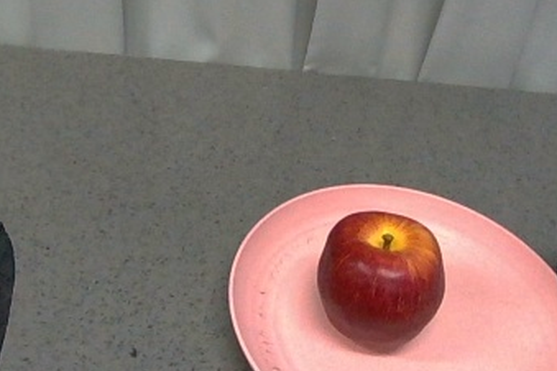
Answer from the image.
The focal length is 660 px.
Prompt: Which way does the apple need to move, left or right, to be horizontally centred in the photo?
Response: left

Prompt: width of the apple less than 50 mm?
Response: no

